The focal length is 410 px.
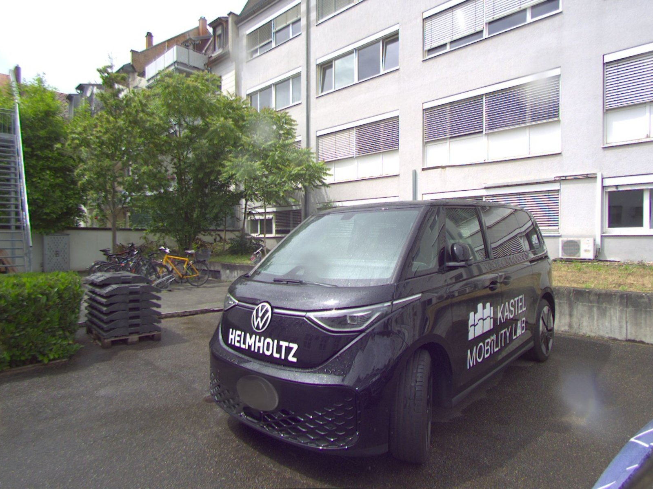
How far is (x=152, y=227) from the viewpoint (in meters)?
15.7

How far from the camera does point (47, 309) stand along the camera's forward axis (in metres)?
4.89

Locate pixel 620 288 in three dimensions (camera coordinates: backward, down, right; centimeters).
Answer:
(-598, 62, 426)

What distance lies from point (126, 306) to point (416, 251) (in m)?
4.53

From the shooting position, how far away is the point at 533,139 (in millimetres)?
11871

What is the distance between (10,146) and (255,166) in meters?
7.72

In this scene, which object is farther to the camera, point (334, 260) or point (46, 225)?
point (46, 225)

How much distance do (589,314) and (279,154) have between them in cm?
1115

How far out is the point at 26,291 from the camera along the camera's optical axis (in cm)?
469

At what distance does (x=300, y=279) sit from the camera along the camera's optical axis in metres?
3.20

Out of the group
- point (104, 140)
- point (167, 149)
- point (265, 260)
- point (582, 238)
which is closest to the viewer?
point (265, 260)

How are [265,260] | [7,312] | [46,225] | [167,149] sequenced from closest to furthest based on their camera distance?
[265,260] → [7,312] → [167,149] → [46,225]

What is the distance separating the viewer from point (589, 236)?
416 inches

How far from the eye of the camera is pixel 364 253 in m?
5.00

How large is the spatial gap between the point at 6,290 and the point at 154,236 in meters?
11.8

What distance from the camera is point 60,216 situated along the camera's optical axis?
15.9 meters

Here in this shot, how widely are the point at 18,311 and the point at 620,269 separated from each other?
10331 millimetres

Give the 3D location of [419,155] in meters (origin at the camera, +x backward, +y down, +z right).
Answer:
(-14.26, -3.01, 3.27)

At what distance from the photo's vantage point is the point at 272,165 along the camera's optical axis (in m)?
14.9

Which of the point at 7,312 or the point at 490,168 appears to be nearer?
the point at 7,312

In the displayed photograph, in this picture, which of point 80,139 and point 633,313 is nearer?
point 633,313

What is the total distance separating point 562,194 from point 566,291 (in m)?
6.05

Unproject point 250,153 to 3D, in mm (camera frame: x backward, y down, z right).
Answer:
(-14341, -3143, -2722)
